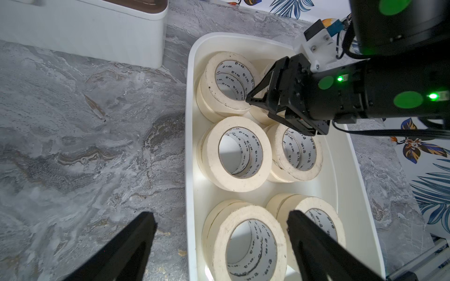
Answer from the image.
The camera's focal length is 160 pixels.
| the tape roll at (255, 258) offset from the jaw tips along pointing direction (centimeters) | 8.1 |
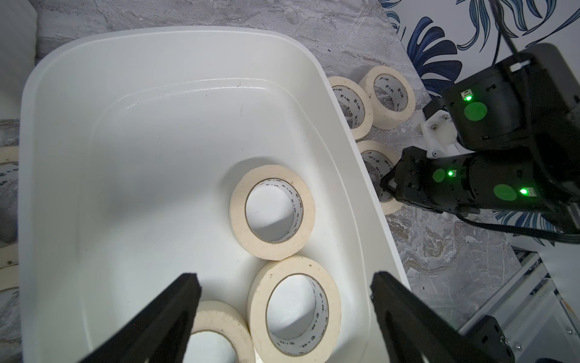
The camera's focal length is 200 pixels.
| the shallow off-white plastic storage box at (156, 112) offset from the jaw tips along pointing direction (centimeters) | 23.7 |
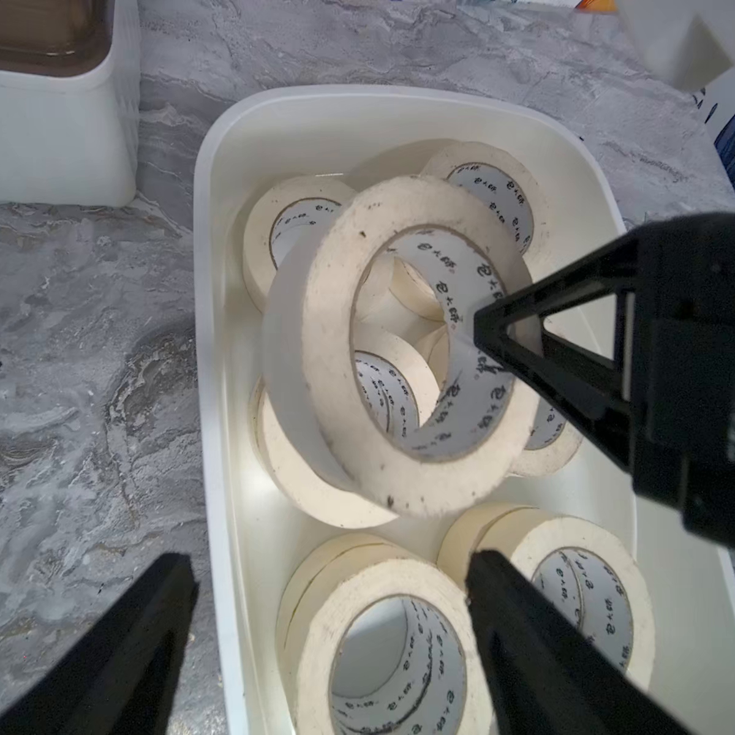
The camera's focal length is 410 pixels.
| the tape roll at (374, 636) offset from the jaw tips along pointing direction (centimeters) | 10.9 |
